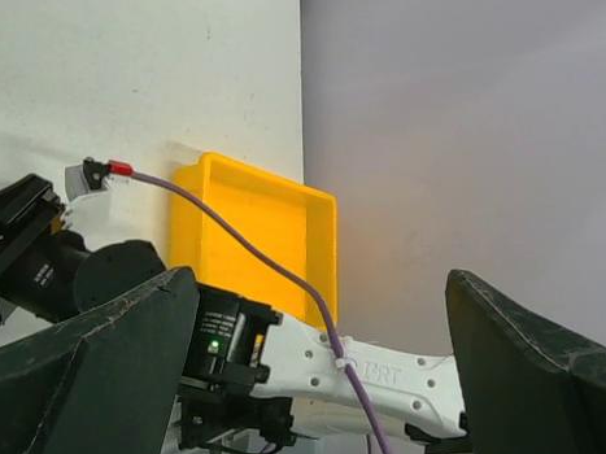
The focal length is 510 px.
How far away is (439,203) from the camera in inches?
35.50

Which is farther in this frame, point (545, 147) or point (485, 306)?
point (545, 147)

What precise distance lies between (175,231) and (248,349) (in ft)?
0.994

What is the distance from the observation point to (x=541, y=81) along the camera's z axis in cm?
82.6

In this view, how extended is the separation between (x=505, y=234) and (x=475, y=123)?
7.91 inches

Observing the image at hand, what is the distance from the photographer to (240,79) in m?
0.816

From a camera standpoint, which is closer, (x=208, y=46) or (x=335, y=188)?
(x=208, y=46)

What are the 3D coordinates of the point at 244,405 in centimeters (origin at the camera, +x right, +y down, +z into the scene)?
(-7.9, 24.3, 70.3)

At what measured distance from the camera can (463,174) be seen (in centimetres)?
88.3

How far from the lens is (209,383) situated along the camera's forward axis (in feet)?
1.267

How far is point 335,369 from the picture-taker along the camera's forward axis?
1.336ft

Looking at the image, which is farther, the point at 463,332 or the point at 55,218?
the point at 55,218

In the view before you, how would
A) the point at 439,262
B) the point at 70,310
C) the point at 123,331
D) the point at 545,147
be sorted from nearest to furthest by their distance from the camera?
the point at 123,331 < the point at 70,310 < the point at 545,147 < the point at 439,262

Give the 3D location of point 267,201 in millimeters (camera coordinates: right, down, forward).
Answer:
(-57, -42, 860)

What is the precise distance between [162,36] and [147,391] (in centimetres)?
63.9

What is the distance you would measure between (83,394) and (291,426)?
1.936ft

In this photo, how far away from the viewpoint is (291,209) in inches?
36.40

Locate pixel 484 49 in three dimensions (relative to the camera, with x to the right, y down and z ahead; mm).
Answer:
(322, -314, 876)

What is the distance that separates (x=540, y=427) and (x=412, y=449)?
0.908 m

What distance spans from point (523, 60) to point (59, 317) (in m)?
0.803

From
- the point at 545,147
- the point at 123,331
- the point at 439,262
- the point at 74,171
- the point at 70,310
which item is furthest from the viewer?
the point at 439,262

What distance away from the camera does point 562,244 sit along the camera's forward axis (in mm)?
798

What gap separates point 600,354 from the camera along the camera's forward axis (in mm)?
81
